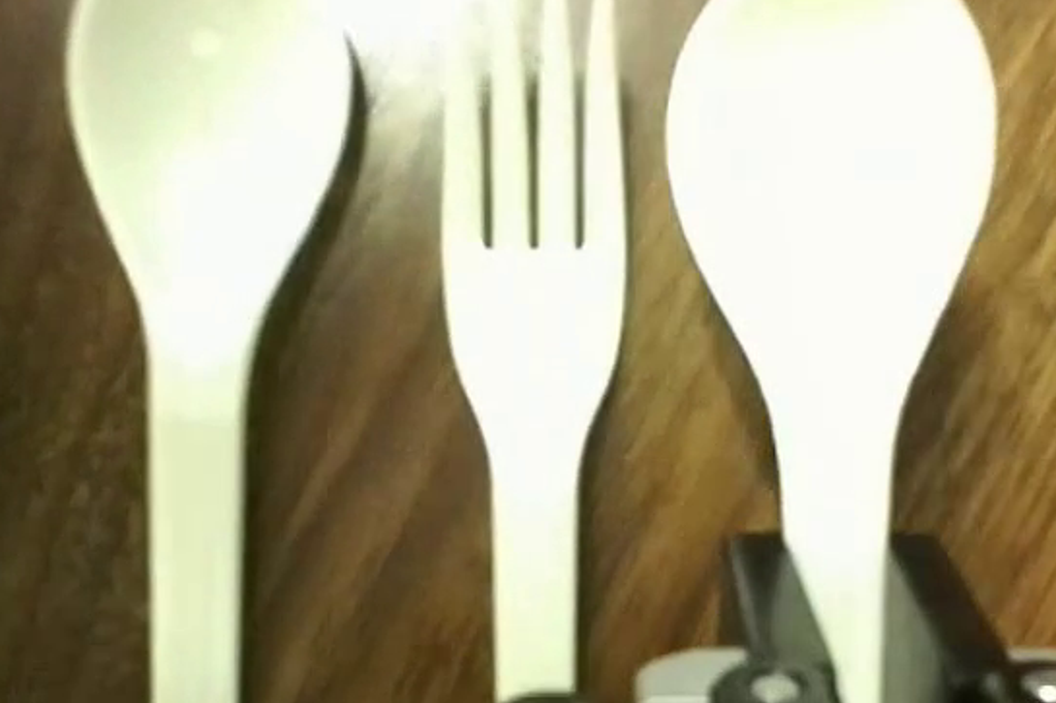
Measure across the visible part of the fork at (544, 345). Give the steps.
Actual size: about 2.3 cm
Edges: (450, 345), (617, 345)
Size in the image = 617 - 450 = 167 px
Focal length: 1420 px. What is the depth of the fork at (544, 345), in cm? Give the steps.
Depth = focal length * actual size / size in the image = 1420 * 2.3 / 167 = 19.6 cm
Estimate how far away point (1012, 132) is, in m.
0.199
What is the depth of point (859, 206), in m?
0.175
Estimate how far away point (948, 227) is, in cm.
17.4
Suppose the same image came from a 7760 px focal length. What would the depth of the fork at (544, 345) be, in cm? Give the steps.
Depth = focal length * actual size / size in the image = 7760 * 2.3 / 167 = 106.9 cm
